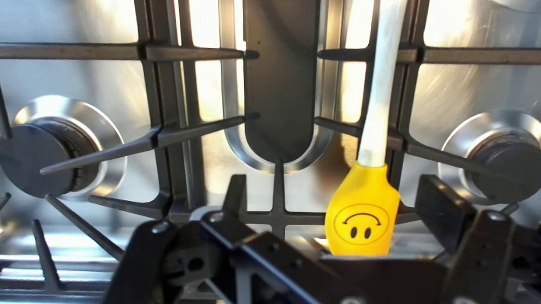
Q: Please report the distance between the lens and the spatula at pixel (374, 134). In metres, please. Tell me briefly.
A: The z-distance from the camera to the spatula at pixel (374, 134) is 0.19 m.
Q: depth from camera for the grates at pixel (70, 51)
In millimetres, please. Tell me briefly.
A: The camera is separated from the grates at pixel (70, 51) by 250 mm.
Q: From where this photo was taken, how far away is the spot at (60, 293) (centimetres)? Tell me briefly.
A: From the lens, the spot at (60, 293) is about 33 cm away.
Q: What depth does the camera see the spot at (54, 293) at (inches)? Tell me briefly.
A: The distance from the camera to the spot at (54, 293) is 13 in.
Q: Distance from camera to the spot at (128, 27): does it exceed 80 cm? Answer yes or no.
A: no
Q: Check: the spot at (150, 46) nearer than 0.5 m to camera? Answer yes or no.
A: yes
